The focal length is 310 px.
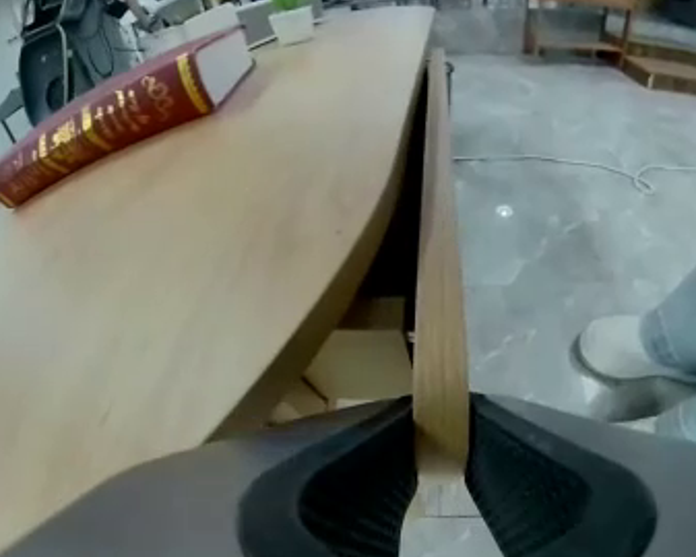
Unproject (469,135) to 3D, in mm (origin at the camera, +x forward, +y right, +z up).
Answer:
(956, 409, 507)

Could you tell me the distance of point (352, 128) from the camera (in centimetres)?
14.5

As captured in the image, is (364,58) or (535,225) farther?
(535,225)

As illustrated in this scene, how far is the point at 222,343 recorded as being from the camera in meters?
0.083

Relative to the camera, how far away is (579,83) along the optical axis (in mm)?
1097

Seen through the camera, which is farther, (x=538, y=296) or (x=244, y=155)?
(x=538, y=296)

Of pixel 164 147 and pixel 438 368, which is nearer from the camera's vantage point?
pixel 438 368

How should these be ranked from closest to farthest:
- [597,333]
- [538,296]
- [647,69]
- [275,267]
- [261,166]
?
[275,267], [261,166], [597,333], [538,296], [647,69]

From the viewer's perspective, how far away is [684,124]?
712mm

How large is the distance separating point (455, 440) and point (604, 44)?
233.8cm

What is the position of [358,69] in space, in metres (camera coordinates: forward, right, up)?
(0.222, 0.001, 0.168)

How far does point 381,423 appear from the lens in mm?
87

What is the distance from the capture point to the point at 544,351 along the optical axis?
466mm

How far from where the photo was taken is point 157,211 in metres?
0.139

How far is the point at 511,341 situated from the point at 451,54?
81.25 inches

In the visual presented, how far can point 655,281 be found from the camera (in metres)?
0.451

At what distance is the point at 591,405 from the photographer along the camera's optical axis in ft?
1.272

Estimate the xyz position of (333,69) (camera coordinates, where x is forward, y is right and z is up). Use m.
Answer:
(0.237, -0.021, 0.178)

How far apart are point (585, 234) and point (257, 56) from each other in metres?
0.743

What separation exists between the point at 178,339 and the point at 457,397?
83 millimetres

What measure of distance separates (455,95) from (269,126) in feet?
4.514

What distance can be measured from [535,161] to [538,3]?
5.111 ft

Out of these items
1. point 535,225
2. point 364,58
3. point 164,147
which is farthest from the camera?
point 535,225
